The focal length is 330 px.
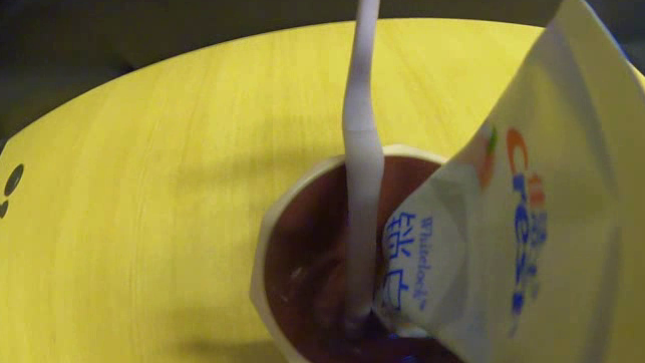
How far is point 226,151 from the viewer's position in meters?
0.263

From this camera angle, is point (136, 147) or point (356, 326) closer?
point (356, 326)

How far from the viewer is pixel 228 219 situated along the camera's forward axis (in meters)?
0.227

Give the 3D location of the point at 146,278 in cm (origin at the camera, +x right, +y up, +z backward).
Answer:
(-13.8, -7.5, -20.9)

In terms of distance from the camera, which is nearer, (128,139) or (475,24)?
(128,139)

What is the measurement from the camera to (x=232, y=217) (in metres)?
0.228

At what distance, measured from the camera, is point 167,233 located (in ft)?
0.747

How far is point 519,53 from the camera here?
1.024 ft

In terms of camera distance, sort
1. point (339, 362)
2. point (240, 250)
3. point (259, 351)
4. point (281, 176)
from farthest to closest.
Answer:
point (281, 176) > point (240, 250) > point (259, 351) > point (339, 362)

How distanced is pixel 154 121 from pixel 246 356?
26.6 centimetres

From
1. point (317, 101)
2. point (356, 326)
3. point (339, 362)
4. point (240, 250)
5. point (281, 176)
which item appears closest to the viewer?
point (339, 362)

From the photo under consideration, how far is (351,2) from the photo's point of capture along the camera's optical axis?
316mm

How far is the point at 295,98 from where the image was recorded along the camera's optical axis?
0.289m

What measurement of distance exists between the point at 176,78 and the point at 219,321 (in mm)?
305

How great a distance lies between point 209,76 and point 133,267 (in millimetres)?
233

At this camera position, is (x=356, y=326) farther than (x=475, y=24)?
No

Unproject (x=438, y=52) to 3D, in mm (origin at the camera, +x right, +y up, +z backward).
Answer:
(118, 167, -314)

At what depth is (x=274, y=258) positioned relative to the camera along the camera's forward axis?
9.3cm

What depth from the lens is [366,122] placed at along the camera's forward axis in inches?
3.79

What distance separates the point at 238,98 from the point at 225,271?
18.5 cm

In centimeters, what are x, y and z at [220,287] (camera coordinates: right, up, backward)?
(-7.2, -7.7, -19.9)

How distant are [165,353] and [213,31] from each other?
36.1 cm

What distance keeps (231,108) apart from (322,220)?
226mm
